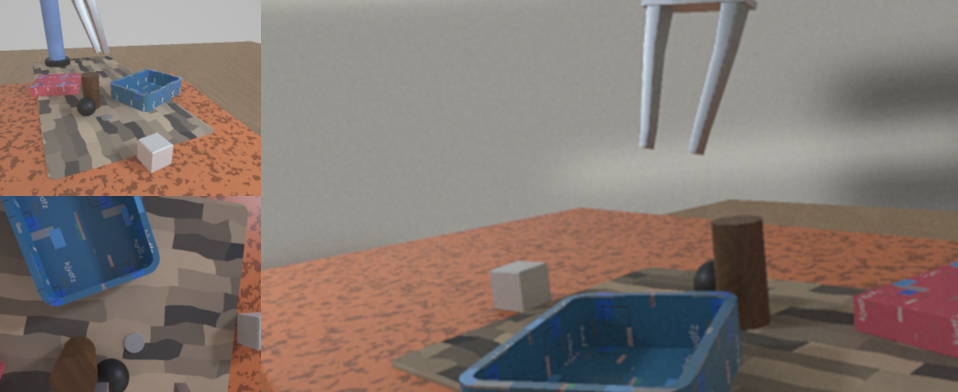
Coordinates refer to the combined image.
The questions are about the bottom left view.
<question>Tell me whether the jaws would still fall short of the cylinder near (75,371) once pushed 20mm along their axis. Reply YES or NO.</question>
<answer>YES</answer>
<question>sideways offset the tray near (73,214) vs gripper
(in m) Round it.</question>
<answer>Left: 0.06m</answer>
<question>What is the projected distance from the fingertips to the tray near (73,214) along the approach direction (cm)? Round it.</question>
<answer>15cm</answer>
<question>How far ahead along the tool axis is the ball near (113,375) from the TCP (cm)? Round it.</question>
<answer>8cm</answer>
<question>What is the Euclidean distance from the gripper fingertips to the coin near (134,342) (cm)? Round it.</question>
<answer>13cm</answer>
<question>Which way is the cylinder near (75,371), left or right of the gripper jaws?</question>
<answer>Left</answer>
